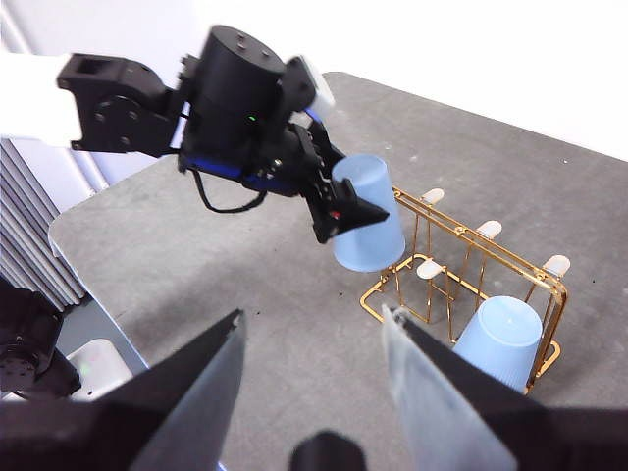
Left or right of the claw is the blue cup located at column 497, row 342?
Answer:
right
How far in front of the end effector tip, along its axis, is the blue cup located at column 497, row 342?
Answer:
Looks like 216 millimetres.
